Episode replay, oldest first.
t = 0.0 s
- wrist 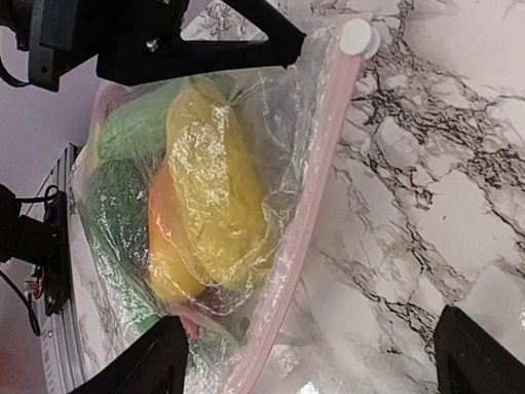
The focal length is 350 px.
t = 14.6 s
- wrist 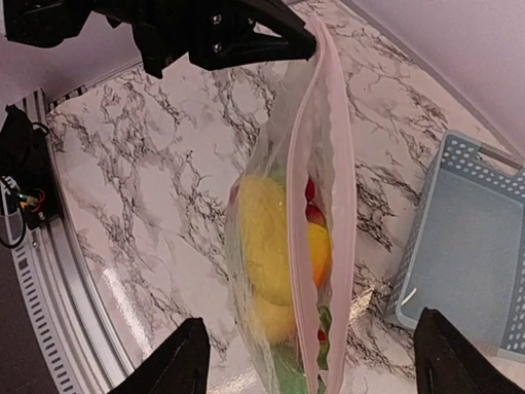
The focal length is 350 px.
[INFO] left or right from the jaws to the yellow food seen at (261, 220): left
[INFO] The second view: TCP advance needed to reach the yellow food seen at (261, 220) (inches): 5.9
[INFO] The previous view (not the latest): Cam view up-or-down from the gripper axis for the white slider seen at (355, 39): up
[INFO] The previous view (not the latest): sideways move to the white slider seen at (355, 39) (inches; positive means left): -0.7
